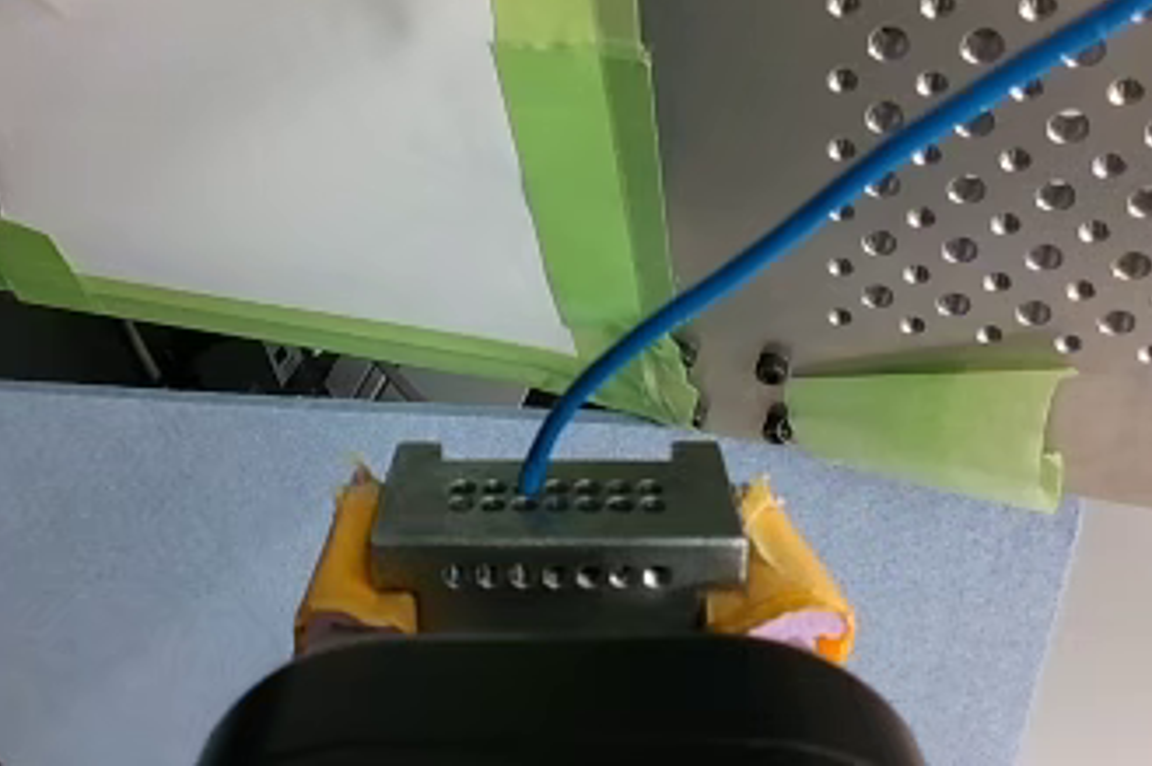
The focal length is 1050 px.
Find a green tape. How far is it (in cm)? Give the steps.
Position in the image: (943, 428)
Endpoints: (796, 440), (1045, 440)
Apparent size = 1045 - 796 = 249 px
Physical size: about 7.8 cm
Distance = focal length * physical size / apparent size = 1050 * 7.8 / 249 = 32.9 cm
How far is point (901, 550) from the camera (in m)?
0.405
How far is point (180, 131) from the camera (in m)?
0.373
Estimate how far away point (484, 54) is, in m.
0.288
